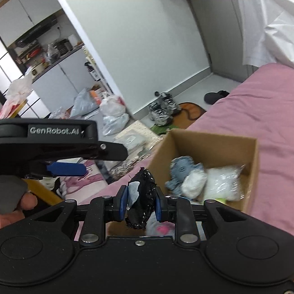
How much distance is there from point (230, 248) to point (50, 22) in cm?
269.0

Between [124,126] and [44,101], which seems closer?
[124,126]

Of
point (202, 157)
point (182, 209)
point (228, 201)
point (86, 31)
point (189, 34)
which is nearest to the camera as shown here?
point (182, 209)

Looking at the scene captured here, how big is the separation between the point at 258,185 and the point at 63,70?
235.4 cm

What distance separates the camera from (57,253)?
0.042 metres

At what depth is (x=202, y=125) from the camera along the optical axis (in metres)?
0.384

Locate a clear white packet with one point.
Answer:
(222,183)

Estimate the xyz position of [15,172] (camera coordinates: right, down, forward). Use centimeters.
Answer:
(-11.1, 2.2, 11.1)

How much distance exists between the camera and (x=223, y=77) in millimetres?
1350

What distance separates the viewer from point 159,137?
1.104m

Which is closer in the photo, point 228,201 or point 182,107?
point 228,201

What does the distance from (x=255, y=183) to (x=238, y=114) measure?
0.219 m

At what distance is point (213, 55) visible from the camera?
4.284 feet

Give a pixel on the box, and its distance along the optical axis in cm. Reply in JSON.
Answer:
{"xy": [214, 142], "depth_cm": 25.0}

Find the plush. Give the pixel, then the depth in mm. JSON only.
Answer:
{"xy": [183, 167], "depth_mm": 287}

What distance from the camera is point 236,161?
243 millimetres

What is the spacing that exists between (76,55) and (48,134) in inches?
90.81

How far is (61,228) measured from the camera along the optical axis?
0.058 meters

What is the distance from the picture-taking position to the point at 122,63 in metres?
1.113

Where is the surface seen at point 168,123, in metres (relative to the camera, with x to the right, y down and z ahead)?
(0.146, -0.163, 1.165)
